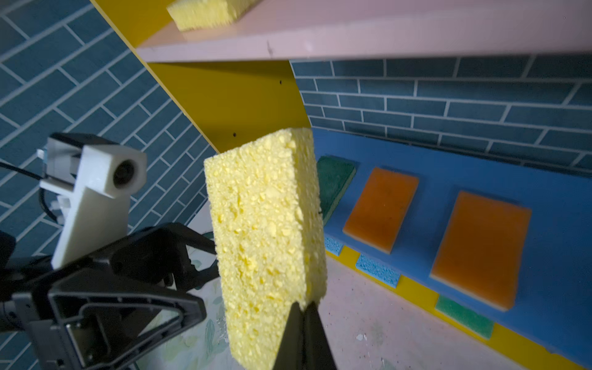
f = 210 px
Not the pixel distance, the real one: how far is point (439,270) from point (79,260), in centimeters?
32.9cm
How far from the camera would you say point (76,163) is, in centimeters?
13.1cm
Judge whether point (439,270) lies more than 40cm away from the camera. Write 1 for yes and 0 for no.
0
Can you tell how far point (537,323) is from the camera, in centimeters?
20.7cm
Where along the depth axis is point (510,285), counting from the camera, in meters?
0.214m
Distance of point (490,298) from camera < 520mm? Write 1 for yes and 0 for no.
1
